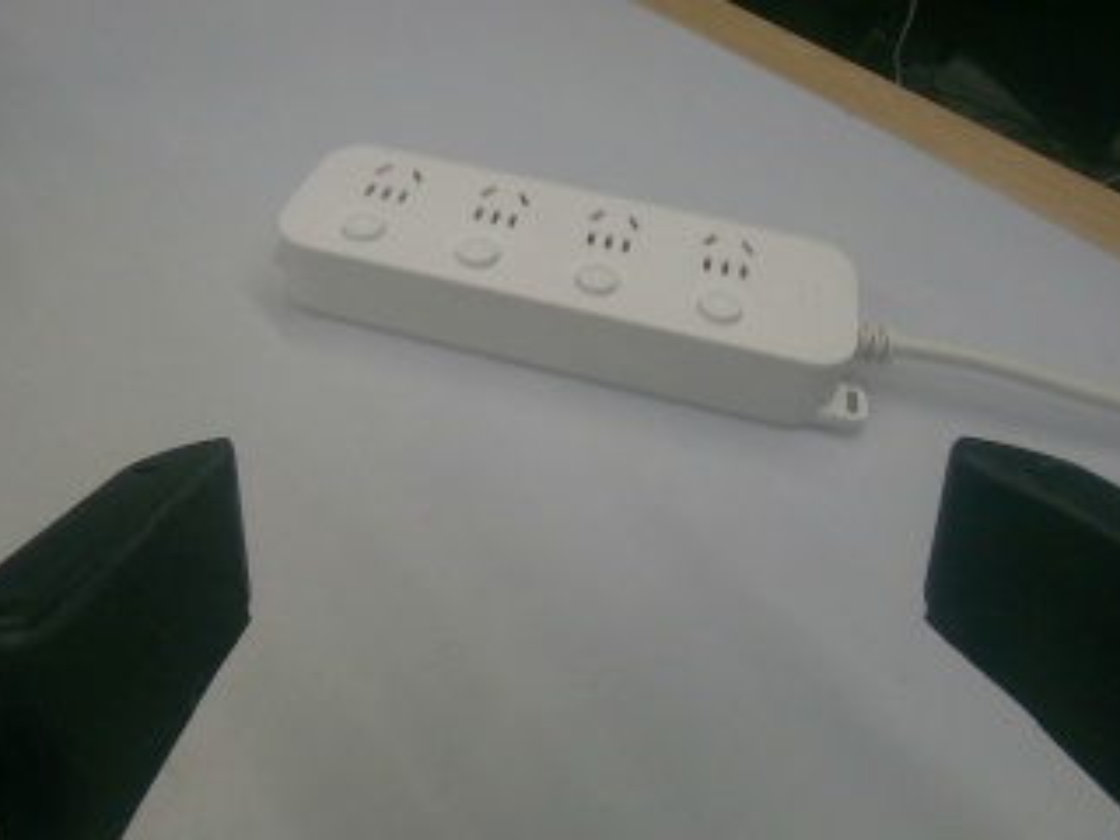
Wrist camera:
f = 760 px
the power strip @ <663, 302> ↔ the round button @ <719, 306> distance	18 millimetres.
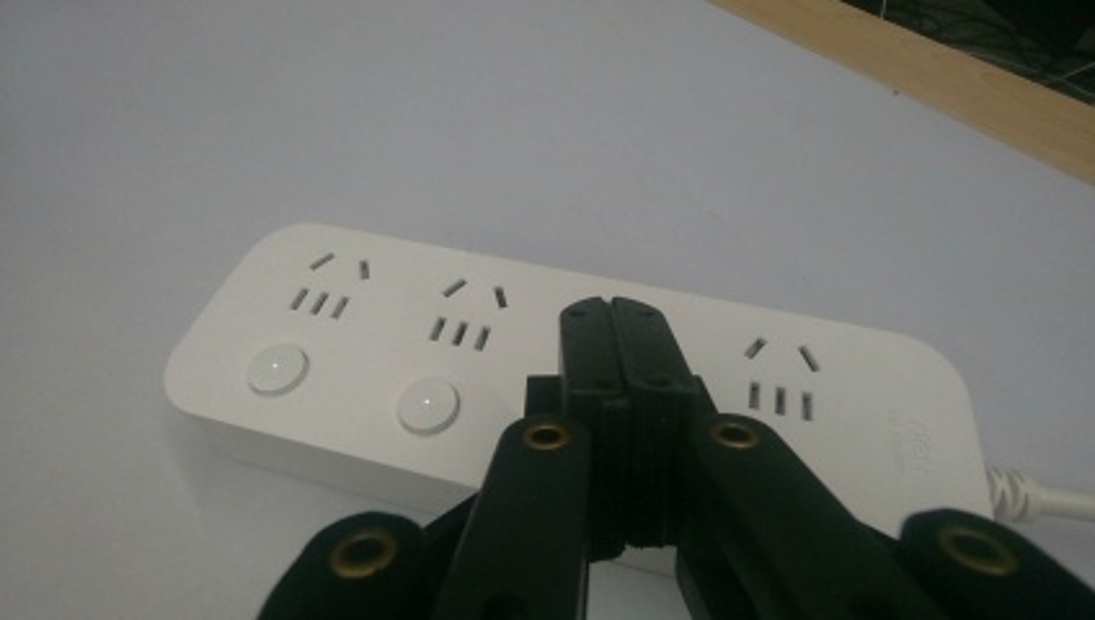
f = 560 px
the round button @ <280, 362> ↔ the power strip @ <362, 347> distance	21 millimetres.
